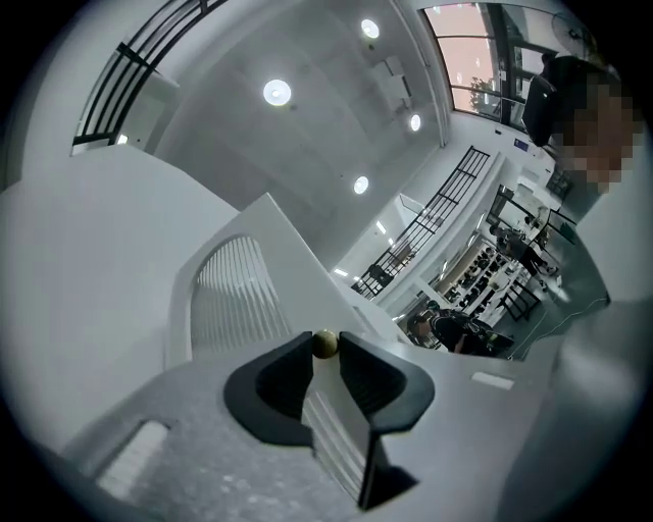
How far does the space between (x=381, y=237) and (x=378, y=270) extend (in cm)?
185.7

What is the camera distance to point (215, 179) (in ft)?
10.759

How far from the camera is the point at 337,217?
5761mm

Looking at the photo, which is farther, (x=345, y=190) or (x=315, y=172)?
(x=345, y=190)

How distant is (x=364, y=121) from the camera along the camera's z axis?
3.772m

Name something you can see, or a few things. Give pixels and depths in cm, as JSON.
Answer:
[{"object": "small brass knob", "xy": [324, 345], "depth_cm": 10.1}]

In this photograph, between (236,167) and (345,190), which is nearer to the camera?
(236,167)

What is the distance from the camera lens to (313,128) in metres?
3.532

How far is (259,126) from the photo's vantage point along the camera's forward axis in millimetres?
2984

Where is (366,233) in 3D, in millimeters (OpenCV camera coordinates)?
(1641, -978, 5908)

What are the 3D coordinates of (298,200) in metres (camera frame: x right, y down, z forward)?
(-0.848, -1.868, 4.701)

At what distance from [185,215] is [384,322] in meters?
2.448

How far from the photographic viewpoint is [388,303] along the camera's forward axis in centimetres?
435.8

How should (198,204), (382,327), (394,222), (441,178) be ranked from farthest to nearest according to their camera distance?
(394,222) → (441,178) → (382,327) → (198,204)

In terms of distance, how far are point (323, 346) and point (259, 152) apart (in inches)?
184.57

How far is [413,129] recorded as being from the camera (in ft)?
14.065

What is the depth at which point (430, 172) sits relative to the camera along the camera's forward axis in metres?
4.572

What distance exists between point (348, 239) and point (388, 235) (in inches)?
73.32
